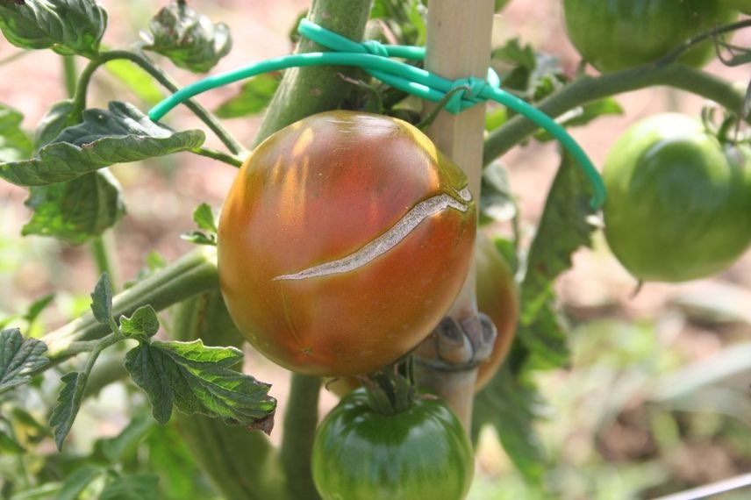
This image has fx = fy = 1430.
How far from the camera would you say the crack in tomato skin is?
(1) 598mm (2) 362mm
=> (2)
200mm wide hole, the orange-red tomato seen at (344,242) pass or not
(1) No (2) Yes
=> (2)
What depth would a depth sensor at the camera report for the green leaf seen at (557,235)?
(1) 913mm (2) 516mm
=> (2)
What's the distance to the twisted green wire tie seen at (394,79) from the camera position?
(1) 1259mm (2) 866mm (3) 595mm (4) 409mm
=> (4)
